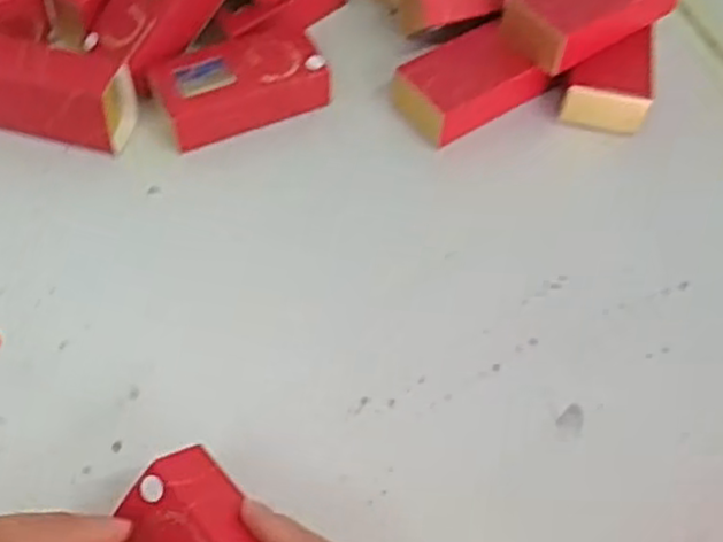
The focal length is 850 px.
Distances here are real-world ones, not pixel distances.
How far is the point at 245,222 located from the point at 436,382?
15.2cm

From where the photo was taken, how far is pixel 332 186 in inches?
20.66

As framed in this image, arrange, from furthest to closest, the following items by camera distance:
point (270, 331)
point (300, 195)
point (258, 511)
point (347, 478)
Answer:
point (300, 195), point (270, 331), point (347, 478), point (258, 511)

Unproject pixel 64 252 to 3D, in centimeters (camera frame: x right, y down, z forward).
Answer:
(-17.0, -1.1, 48.2)

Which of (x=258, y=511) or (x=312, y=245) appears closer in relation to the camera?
(x=258, y=511)

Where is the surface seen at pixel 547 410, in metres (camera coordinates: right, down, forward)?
(0.096, 0.072, 0.445)

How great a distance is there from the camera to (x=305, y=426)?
42.9 centimetres

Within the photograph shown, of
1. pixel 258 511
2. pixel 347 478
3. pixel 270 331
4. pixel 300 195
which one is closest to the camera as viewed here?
pixel 258 511

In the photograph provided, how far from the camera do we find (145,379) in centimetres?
44.0

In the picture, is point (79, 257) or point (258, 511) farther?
point (79, 257)

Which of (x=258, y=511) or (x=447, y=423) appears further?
(x=447, y=423)

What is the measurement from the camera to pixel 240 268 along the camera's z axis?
487mm

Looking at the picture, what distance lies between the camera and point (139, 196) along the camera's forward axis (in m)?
0.51

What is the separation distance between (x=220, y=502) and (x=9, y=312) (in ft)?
0.65

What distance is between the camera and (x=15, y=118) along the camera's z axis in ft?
1.69

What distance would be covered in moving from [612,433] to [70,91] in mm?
360

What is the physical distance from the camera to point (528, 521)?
1.368ft

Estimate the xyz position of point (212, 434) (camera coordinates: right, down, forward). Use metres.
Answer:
(-0.075, 0.082, 0.424)

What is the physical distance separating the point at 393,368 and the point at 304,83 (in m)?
0.20

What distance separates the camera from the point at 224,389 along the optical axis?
438mm

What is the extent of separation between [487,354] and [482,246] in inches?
2.74

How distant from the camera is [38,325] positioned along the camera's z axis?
0.46 m

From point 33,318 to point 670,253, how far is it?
0.37 meters
